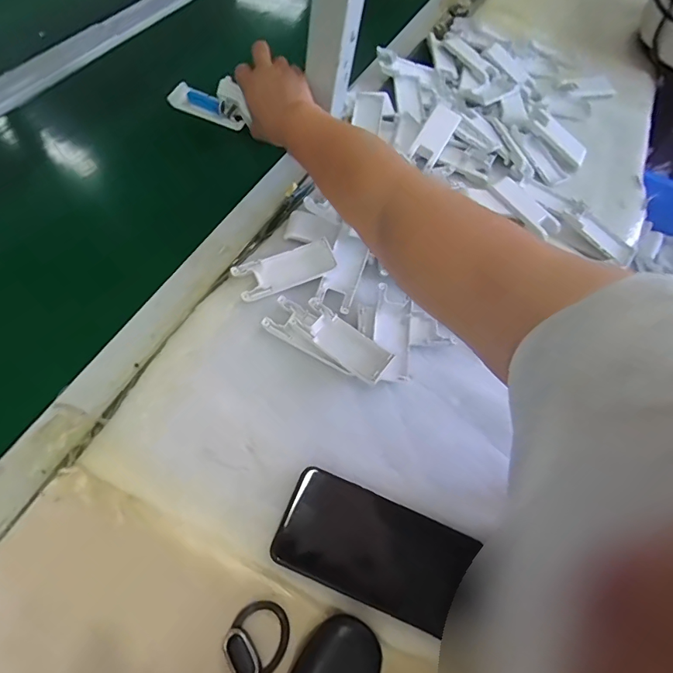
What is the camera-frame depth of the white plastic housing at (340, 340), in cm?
42.1
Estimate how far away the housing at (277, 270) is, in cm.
44.6
